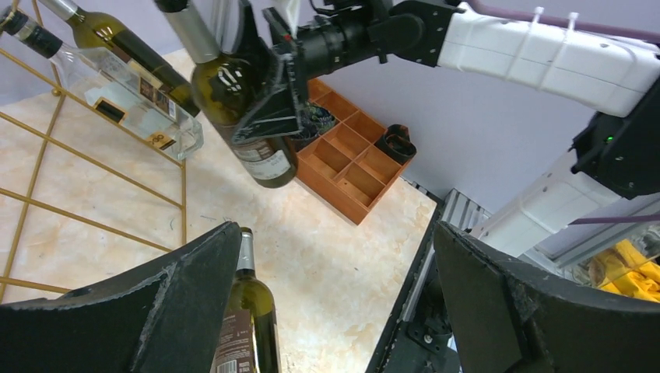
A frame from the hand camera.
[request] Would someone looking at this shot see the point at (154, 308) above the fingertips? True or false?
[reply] False.
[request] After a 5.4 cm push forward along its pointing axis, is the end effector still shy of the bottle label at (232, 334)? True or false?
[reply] False.
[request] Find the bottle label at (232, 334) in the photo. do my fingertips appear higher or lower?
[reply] Higher.
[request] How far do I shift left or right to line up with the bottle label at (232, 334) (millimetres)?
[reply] Left: 119 mm.
